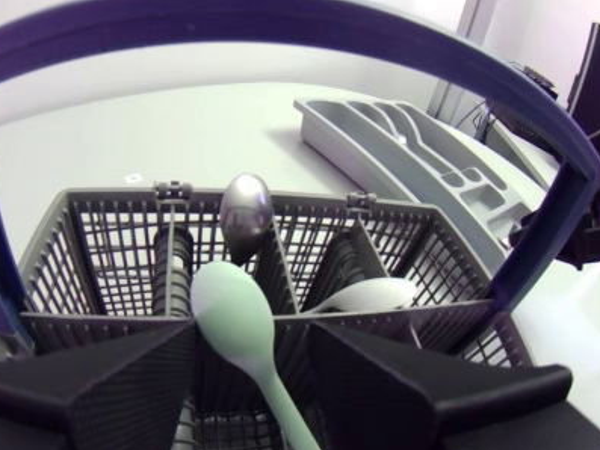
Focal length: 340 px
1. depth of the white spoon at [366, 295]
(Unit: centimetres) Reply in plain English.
The camera sees the white spoon at [366, 295] at a depth of 15.0 cm.
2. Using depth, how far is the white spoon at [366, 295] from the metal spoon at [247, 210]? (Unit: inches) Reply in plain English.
The metal spoon at [247, 210] lies at a distance from the white spoon at [366, 295] of about 2.7 in.
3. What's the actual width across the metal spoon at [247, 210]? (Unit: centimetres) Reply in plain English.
The real width of the metal spoon at [247, 210] is roughly 2.6 cm.
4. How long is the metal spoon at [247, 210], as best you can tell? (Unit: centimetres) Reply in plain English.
Judging from the image, the metal spoon at [247, 210] is about 4.5 cm long.
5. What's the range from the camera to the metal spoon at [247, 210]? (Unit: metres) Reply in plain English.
The range from the camera to the metal spoon at [247, 210] is 0.164 m.
